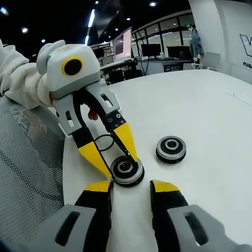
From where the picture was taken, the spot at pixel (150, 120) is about 23 cm away.
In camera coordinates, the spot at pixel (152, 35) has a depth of 339 cm.
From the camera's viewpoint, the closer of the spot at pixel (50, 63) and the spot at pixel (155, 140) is the spot at pixel (50, 63).
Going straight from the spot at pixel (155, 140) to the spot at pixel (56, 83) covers 17 cm.
